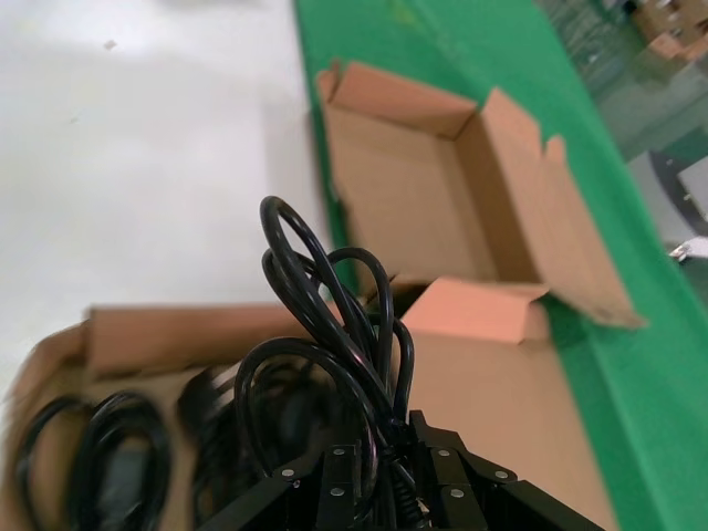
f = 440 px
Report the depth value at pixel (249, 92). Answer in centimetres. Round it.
44 cm or so.
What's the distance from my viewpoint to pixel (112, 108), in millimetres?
It's roughly 364 mm from the lens.
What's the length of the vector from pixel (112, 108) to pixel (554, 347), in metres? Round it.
roughly 0.48 m
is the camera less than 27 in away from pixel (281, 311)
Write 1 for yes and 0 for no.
1
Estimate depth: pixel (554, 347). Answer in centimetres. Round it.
Estimated at 46 cm.
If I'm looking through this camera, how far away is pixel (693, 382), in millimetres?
Maybe 526 mm.
